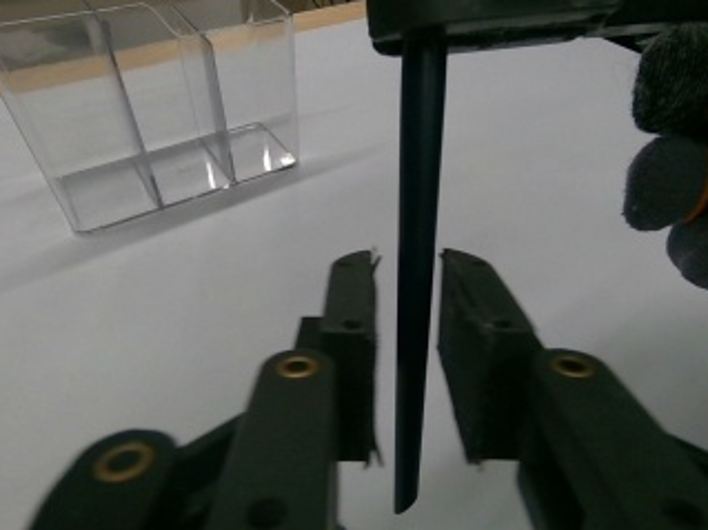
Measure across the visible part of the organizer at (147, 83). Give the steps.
Physical size ≈ 12.8 cm
Edge pixels: (12, 115), (296, 115)
Size in the image = 296 − 12 = 284 px
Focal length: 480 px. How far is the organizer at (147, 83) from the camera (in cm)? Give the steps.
Distance = focal length × physical size / size in the image = 480 × 12.8 / 284 = 21.6 cm
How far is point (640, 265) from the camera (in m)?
0.240
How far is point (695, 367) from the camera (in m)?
0.198
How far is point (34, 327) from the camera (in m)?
0.201
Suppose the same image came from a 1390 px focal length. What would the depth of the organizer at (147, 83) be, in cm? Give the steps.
Distance = focal length × physical size / size in the image = 1390 × 12.8 / 284 = 62.6 cm
